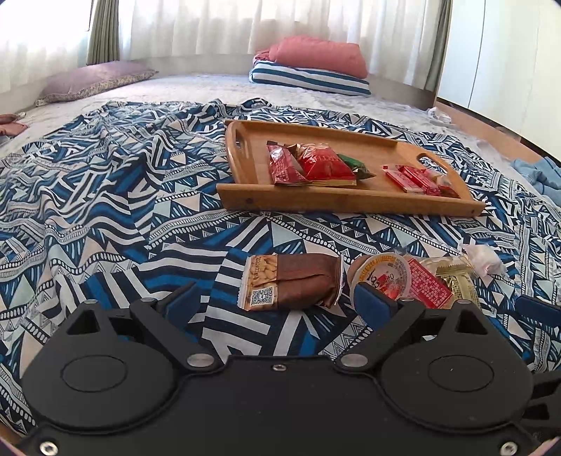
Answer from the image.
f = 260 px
Along the viewing direction, how far away is the surface at (303, 166)? Round it.
Answer: 29 centimetres
what is distance of the surface at (345, 230) to the camera
Round it.
Answer: 25 centimetres
Please tell me the depth of the surface at (437, 127) as seen from the camera. Round it.
Answer: 93 centimetres
closest to cam between the surface at (454, 402) and the surface at (264, 27)?
Answer: the surface at (454, 402)
